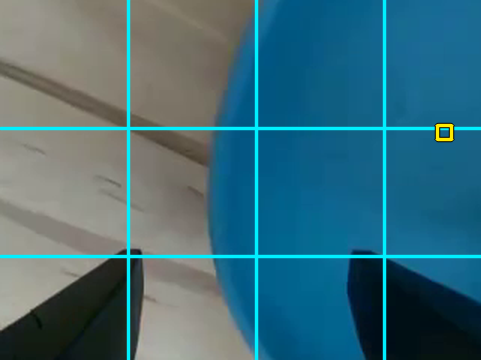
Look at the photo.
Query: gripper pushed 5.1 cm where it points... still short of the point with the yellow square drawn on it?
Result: Yes
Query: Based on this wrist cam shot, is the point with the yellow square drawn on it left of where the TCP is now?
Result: No
